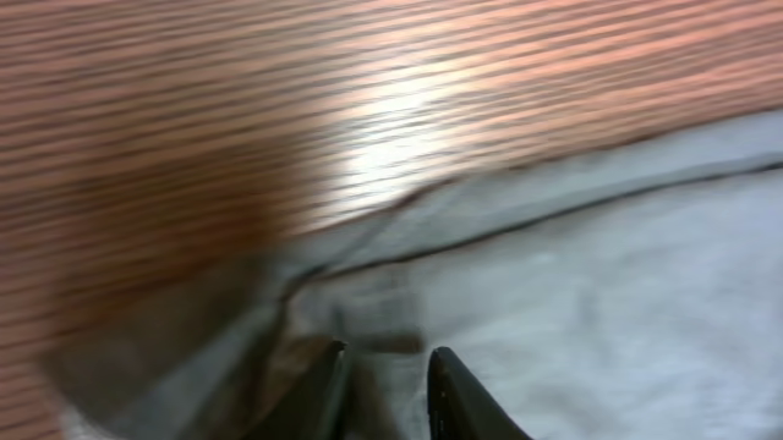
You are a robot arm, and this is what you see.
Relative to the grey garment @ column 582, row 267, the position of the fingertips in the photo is lower.
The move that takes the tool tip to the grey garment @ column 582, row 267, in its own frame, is 2.5 inches to the right, 0.0 inches up and 1.6 inches forward.
